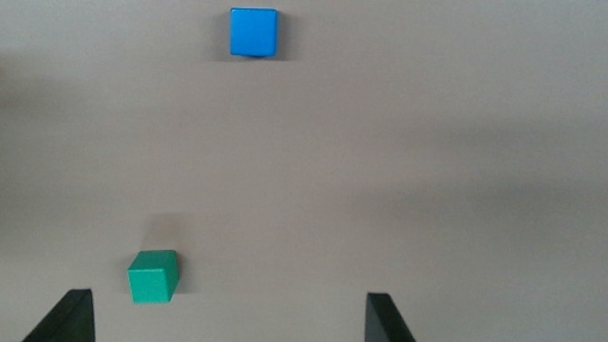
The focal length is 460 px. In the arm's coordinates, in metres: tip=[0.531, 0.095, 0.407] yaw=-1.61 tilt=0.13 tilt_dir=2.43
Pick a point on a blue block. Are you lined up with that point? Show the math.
Blue block: pixel (253, 25)
Going straight down, the gripper lands at: (279, 112)
Offset right in the image ≈ -0.026 m
Offset up in the image ≈ 0.103 m
Image right, in the arm's axes = (cos(yaw), sin(yaw)) = (cos(-1.61), sin(-1.61)) = (-0.039, -0.999)
Image up, in the arm's axes = (-sin(yaw), cos(yaw)) = (0.999, -0.039)
Move = offset right × image right + offset up × image up = -0.026 × (-0.039, -0.999) + 0.103 × (0.999, -0.039) = (0.104, 0.022) m
New position = tip + move = (0.531, 0.095) + (0.104, 0.022) = (0.635, 0.117) m
Length of the move = √(0.104² + 0.022²) = 0.106 m
Lined up (within 0.02 m)? 0.106 ≥ 0.02, so no
